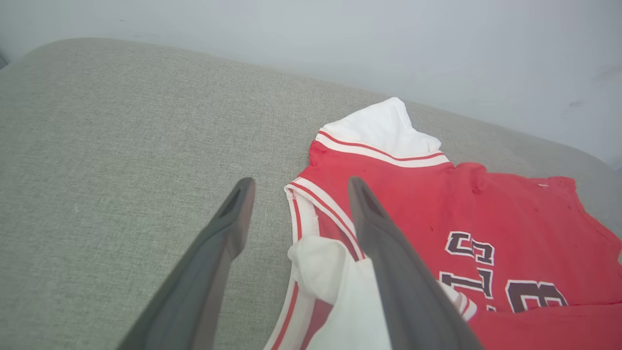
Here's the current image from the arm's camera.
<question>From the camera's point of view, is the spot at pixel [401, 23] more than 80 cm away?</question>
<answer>No</answer>
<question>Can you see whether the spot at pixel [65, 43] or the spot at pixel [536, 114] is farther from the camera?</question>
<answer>spot at pixel [536, 114]</answer>
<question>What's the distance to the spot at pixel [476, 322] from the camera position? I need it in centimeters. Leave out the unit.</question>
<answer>19.4</answer>
